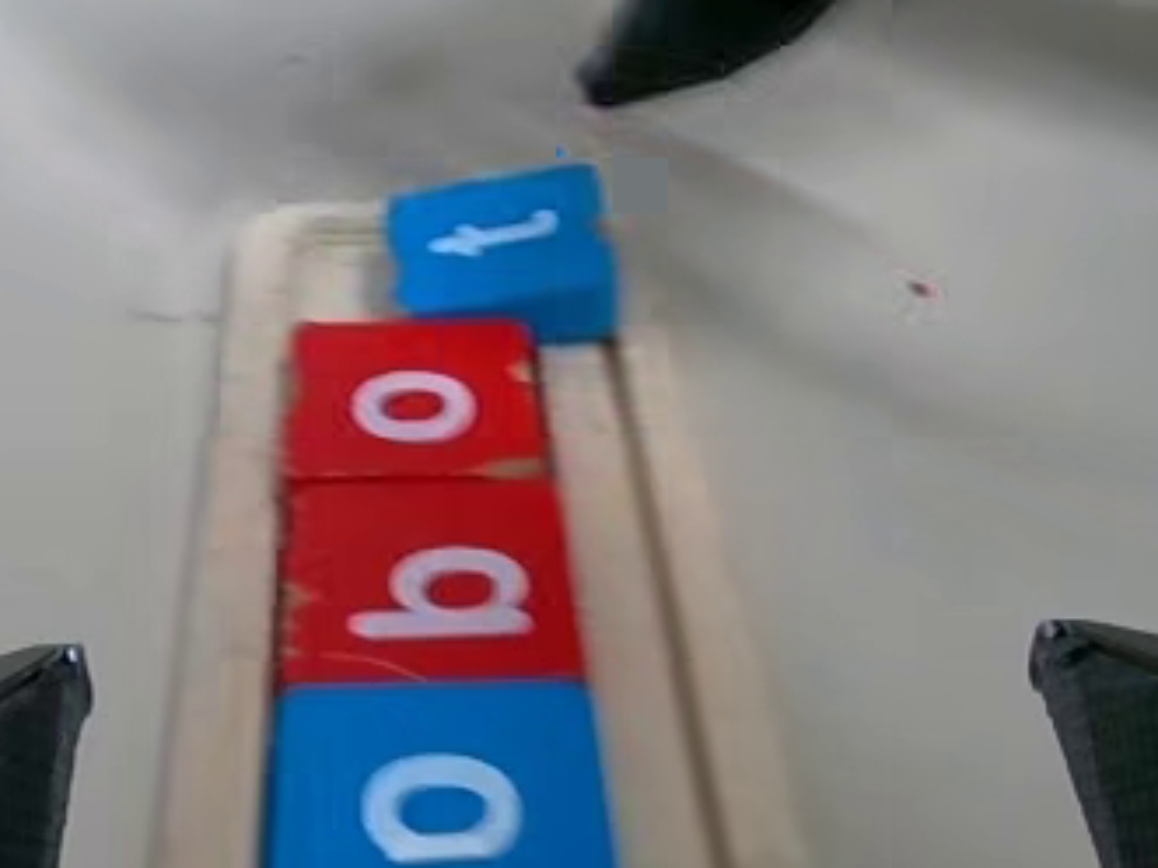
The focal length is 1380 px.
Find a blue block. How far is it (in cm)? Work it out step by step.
Position in the image: (439, 806)
Opposite edges: (270, 828), (606, 818)
Size in the image = sqrt((606 - 270)^2 + (828 - 818)^2) = 336 px
Actual size: about 3.2 cm
Depth = focal length * actual size / size in the image = 1380 * 3.2 / 336 = 13.1 cm
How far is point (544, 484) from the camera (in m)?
0.164
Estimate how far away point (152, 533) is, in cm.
17.5
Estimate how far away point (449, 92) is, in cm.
25.6
